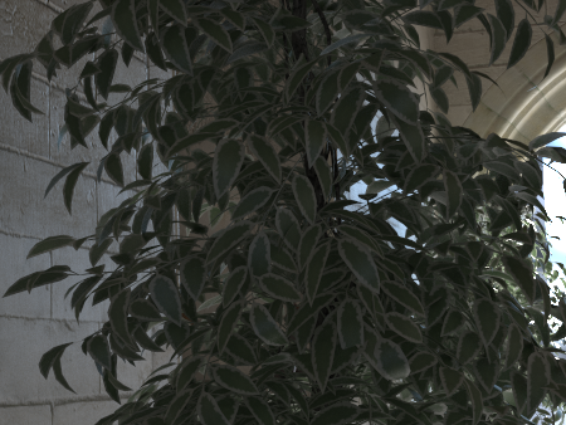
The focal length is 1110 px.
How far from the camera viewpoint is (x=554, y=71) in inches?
220

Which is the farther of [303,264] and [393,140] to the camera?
[393,140]

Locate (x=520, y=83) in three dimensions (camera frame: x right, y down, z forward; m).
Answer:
(1.20, -0.65, 5.64)

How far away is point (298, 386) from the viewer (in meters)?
1.42

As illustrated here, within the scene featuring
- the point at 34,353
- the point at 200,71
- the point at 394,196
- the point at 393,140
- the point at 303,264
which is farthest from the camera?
the point at 34,353

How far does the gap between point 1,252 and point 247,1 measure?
0.69 metres

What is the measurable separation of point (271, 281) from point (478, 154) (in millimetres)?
432

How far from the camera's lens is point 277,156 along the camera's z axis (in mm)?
1134

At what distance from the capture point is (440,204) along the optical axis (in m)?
1.56

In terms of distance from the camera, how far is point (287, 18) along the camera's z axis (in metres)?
1.29

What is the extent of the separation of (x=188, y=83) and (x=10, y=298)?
0.66 meters

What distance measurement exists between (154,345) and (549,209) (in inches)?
252

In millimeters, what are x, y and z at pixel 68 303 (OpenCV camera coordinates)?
(-375, 161, 1983)

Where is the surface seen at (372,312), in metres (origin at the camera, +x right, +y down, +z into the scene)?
(0.09, 0.10, 1.14)

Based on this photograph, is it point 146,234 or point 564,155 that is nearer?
point 564,155

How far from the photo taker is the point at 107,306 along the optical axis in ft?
6.97

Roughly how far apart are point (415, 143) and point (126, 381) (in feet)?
3.81

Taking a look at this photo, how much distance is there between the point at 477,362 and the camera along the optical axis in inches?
48.8

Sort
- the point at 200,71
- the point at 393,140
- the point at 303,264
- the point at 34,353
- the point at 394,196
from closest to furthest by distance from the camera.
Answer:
the point at 303,264, the point at 393,140, the point at 200,71, the point at 394,196, the point at 34,353

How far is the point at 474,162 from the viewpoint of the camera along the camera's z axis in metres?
1.41

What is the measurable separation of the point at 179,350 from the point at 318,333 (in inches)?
6.1

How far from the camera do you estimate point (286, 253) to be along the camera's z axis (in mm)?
1142

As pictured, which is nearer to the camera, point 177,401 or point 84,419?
point 177,401
